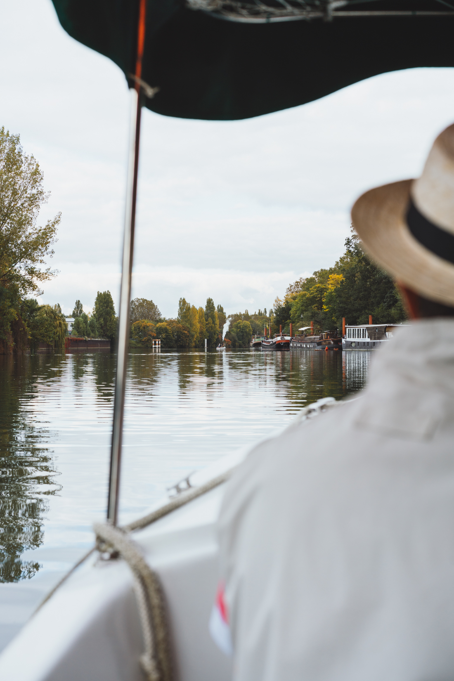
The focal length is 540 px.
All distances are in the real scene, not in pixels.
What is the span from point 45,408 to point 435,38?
8819mm

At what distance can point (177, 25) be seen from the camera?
3.95ft

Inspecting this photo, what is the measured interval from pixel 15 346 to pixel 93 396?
23032 millimetres

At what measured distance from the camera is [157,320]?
2682 inches

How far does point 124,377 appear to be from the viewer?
3.81ft

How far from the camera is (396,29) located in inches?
54.7

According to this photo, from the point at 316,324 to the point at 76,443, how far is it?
52564mm

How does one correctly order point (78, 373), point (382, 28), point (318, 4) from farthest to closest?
point (78, 373) > point (382, 28) > point (318, 4)

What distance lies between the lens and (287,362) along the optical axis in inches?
1090

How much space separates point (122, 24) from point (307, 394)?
35.0 feet

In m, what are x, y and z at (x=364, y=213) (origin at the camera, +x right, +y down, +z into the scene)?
(0.22, -0.20, 0.87)

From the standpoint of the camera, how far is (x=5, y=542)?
340cm

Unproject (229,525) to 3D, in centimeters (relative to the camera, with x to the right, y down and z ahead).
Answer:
(0, 23, 67)

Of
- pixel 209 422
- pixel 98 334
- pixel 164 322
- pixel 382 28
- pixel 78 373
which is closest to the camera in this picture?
pixel 382 28

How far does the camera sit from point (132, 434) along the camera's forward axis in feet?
22.5

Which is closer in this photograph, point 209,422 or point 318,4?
point 318,4

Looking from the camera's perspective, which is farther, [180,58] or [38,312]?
[38,312]

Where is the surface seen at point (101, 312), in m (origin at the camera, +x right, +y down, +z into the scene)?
(-13.31, -3.00, 57.41)

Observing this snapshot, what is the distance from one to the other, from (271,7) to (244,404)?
8678 millimetres

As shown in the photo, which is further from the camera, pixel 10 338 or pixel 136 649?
pixel 10 338

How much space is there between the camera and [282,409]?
29.3ft

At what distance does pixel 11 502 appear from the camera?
13.7 ft

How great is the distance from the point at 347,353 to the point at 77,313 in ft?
128
